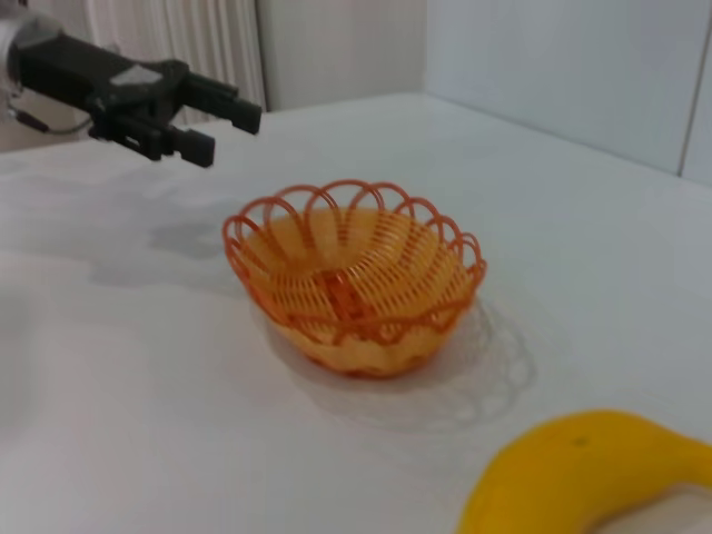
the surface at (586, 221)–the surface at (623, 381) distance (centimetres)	19.6
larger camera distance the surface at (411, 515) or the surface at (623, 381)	surface at (623, 381)
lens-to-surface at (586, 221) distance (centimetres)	51.8
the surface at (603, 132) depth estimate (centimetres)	67.5
